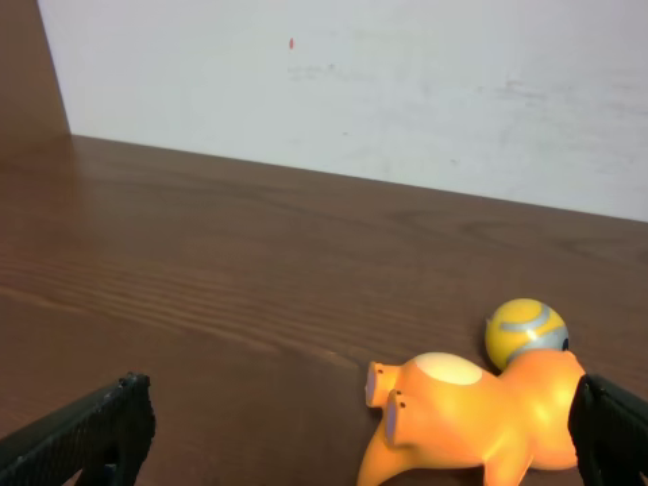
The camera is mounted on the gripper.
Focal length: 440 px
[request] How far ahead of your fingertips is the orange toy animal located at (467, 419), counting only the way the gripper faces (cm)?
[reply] 8.8 centimeters
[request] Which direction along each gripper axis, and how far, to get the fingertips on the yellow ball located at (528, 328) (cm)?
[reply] right: 11.9 centimeters, down: 11.2 centimeters, forward: 17.3 centimeters
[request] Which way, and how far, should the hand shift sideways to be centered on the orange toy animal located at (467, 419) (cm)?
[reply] right: 5.7 centimeters
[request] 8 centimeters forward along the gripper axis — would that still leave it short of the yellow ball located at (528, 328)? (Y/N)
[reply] Y
